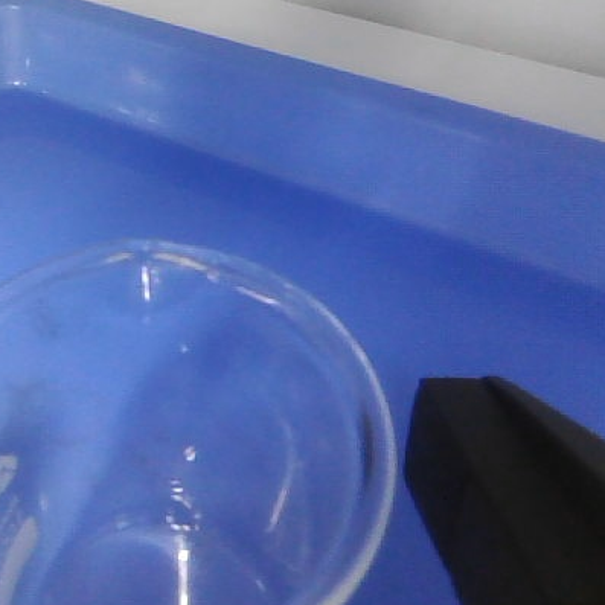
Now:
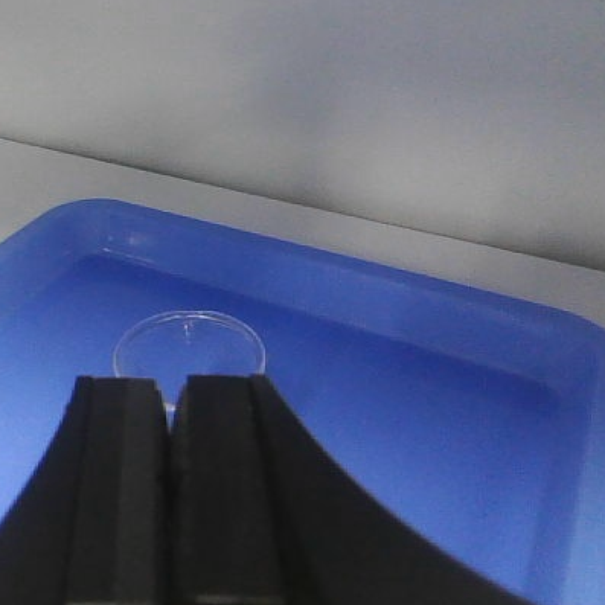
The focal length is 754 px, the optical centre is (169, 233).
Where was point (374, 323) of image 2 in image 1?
[511, 235]
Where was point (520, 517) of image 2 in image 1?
out of view
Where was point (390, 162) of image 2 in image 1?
out of view
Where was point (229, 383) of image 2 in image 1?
on the gripper
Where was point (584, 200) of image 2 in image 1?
out of view
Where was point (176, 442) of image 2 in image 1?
on the gripper
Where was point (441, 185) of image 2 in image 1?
out of view
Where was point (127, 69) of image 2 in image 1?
out of view
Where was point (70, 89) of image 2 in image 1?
out of view
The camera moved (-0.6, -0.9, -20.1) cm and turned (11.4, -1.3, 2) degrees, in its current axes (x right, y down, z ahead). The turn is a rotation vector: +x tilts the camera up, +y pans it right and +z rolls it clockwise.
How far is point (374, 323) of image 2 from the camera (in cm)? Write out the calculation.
In image 1: (511, 235)
Lens distortion: small
Corrected for the turn = (511, 235) rotated by (-11.4, 1.3, -2) degrees = (541, 375)
Parallax in x = 541 - 374 = 167 px
Pixels from centre = 541 - 169 = 372 px
Depth = (focal length * move right - pixels from centre * move ahead) / parallax = (754 * (-0.6) - 372 * (-20.1)) / 167 = (-452.4 - (-7477.2)) / 167 = 7024.8 / 167 = 42.1 cm
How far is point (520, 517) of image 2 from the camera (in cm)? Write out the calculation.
In image 1: out of view, so can't triangulate
Depth by eye: about 31.2 cm
